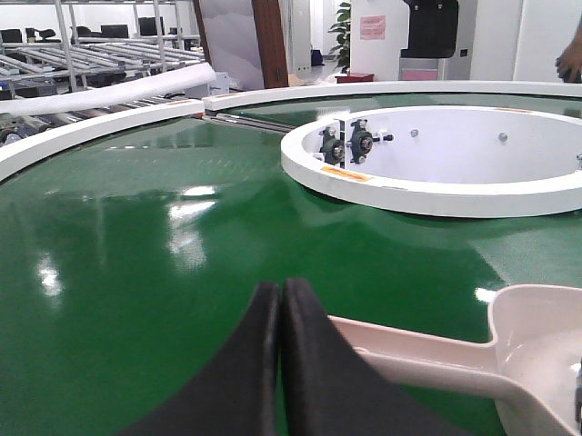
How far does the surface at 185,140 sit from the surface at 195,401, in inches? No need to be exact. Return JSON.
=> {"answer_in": 40}
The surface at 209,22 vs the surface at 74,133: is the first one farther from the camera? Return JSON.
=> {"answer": true}
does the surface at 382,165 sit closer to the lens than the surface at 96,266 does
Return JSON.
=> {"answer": false}
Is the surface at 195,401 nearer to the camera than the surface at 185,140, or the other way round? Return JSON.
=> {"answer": "surface at 195,401"}
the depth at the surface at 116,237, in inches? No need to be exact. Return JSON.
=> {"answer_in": 22}
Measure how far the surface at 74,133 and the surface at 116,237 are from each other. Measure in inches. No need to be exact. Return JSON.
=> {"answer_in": 22}
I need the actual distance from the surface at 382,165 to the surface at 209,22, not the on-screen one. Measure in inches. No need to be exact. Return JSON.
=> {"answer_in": 55}
